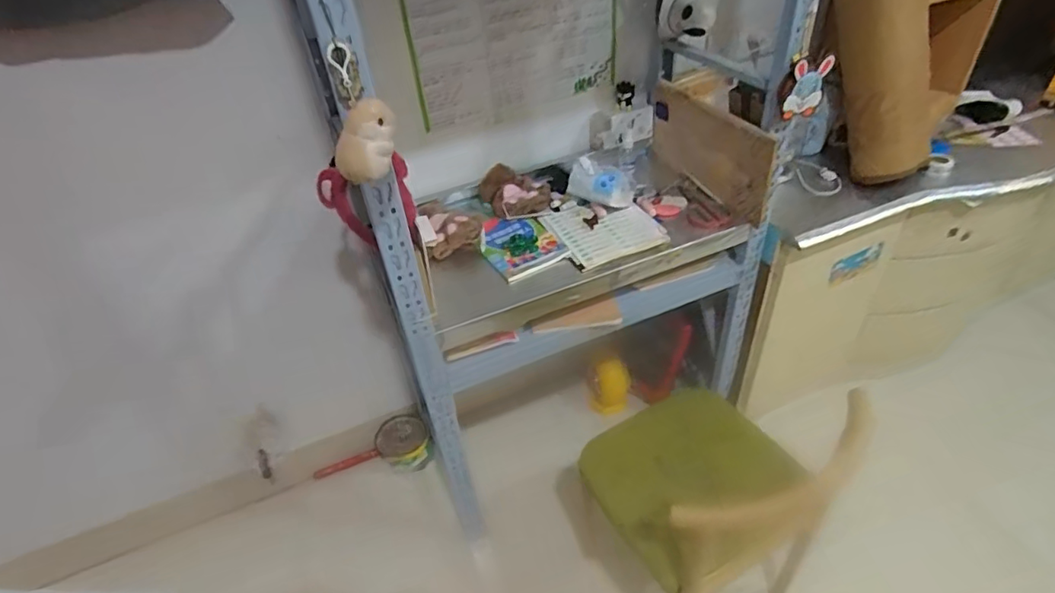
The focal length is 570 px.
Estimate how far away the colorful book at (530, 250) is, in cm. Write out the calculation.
Edges: (480, 251), (569, 251)
Physical span ~ 18.7 cm
Apparent span = 569 - 480 = 89 px
Distance = focal length * physical span / apparent span = 570 * 18.7 / 89 = 119.8 cm
